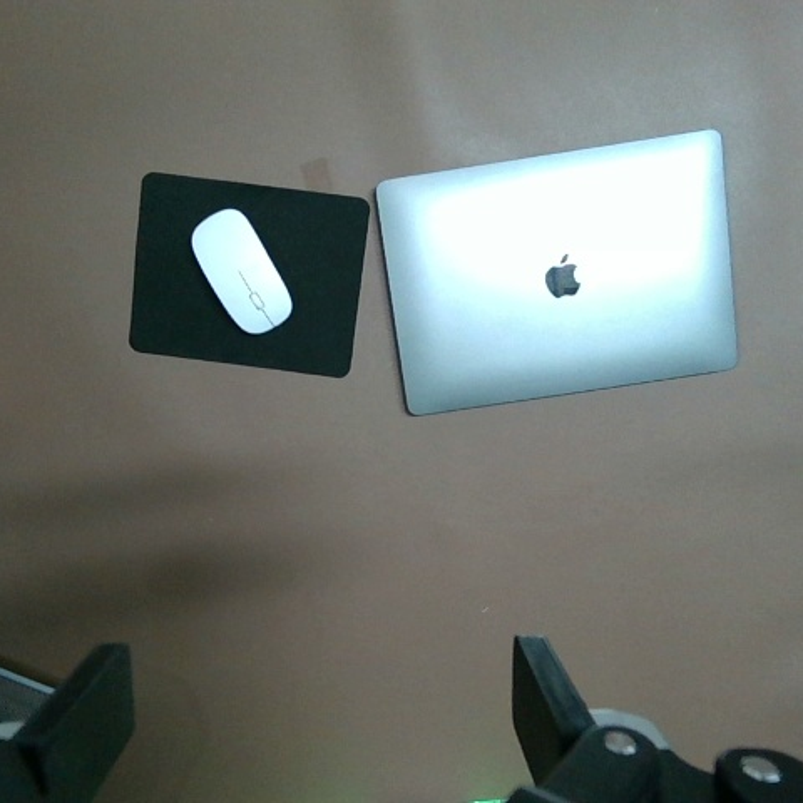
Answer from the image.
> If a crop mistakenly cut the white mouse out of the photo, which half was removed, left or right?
Left.
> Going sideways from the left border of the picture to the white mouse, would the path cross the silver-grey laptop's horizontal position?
No.
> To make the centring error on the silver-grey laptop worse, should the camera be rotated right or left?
Left.
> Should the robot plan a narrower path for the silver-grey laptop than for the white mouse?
No.
